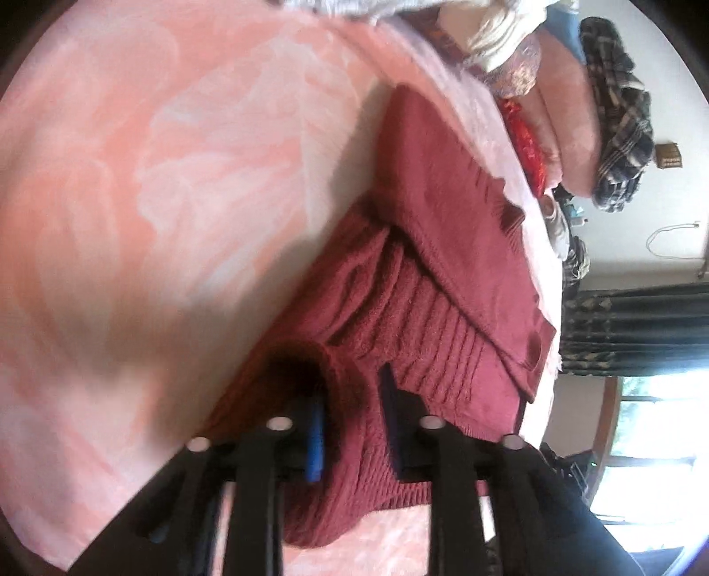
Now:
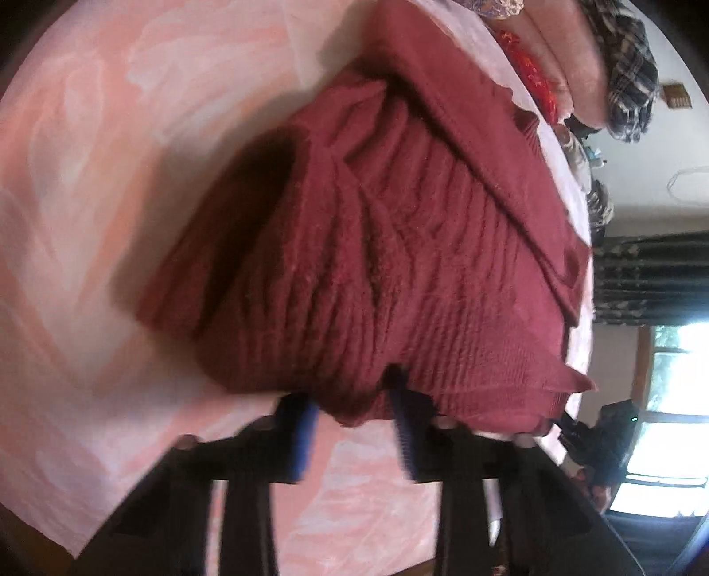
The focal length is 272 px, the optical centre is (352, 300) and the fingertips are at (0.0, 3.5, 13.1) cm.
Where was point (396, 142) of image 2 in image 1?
[388, 298]
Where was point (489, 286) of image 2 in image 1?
[449, 397]
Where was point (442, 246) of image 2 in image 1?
[412, 383]
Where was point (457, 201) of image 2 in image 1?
[431, 337]
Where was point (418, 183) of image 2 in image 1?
[401, 330]
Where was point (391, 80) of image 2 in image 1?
[393, 229]
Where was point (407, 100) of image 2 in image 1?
[404, 246]
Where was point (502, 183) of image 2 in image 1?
[476, 305]
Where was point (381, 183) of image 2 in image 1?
[370, 341]
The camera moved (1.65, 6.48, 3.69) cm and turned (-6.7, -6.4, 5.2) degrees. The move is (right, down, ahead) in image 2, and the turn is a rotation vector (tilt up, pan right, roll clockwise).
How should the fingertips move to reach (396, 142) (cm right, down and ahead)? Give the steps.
Match in image 1: (388, 298)
Lens distortion: too large to triangulate
Depth by eye ≈ 13.2 cm
Right of the camera ≈ 2.4 cm
Down from the camera ≈ -8.8 cm
From the fingertips = (right, down, depth) - fingertips = (2.4, -8.8, 13.2) - (0.0, 3.5, 13.1) = (2.4, -12.3, 0.1) cm
Between the fingers? no
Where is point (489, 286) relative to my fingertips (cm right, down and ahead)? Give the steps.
Match in image 1: (449, 397)
Lens distortion: too large to triangulate
Depth by eye ≈ 18.5 cm
Right of the camera ≈ 10.2 cm
Down from the camera ≈ -1.0 cm
From the fingertips = (right, down, depth) - fingertips = (10.2, -1.0, 18.5) - (0.0, 3.5, 13.1) = (10.2, -4.5, 5.4) cm
Between the fingers? no
